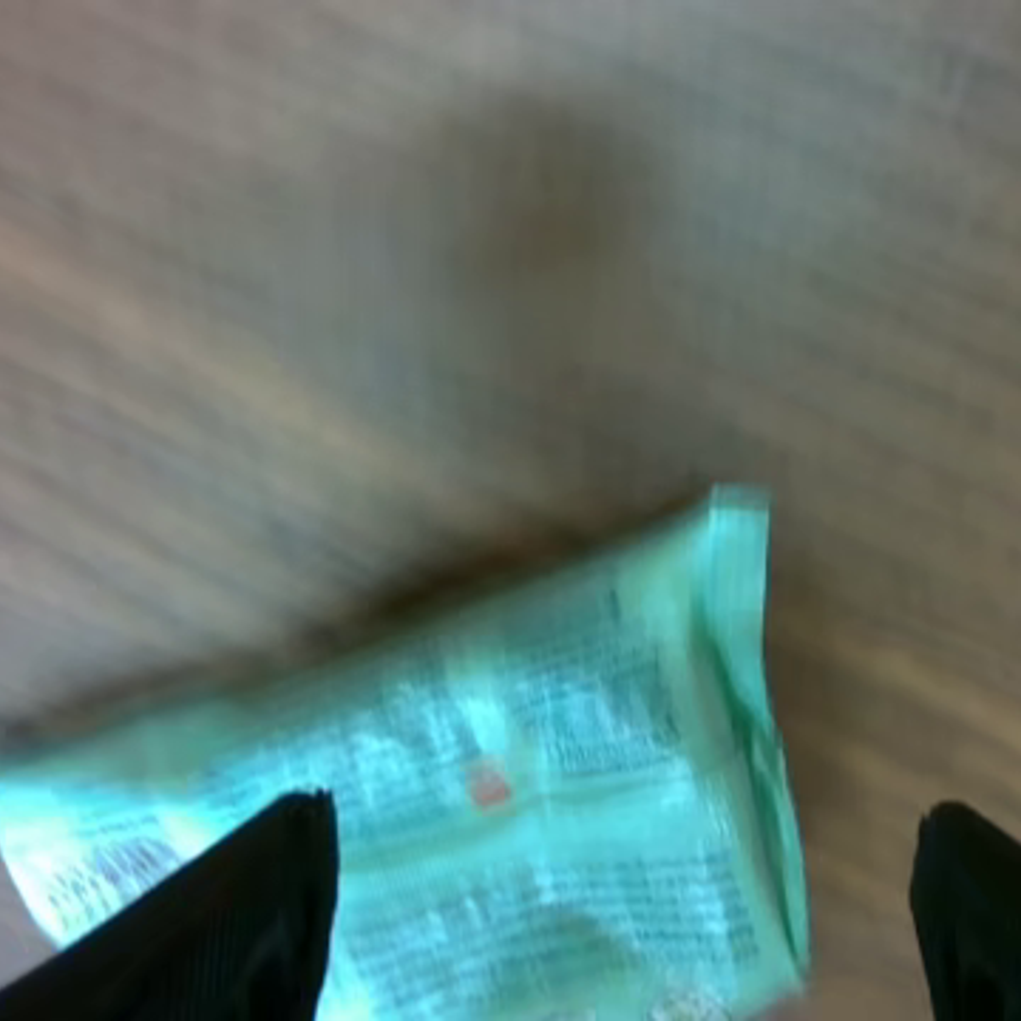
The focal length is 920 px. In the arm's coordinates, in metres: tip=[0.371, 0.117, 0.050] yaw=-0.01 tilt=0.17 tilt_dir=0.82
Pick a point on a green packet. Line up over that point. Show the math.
Green packet: pixel (543, 752)
Going straight down, the gripper lands at: (600, 664)
Gap right in the image ≈ -0.009 m
Gap up in the image ≈ -0.014 m
Image right, in the arm's axes = (cos(yaw), sin(yaw)) = (cos(-0.01), sin(-0.01)) = (1.000, -0.010)
Image up, in the arm's axes = (-sin(yaw), cos(yaw)) = (0.010, 1.000)
Move = gap right · image right + gap up · image up = -0.009 · (1.000, -0.010) + (-0.014) · (0.010, 1.000) = (-0.009, -0.014) m
Goal = tip + move = (0.371, 0.117) + (-0.009, -0.014) = (0.362, 0.103) m
Distance to move = √((-0.009)² + (-0.014)²) = 0.017 m
Lined up to begin with (within 0.02 m)? 0.017 < 0.02, so yes
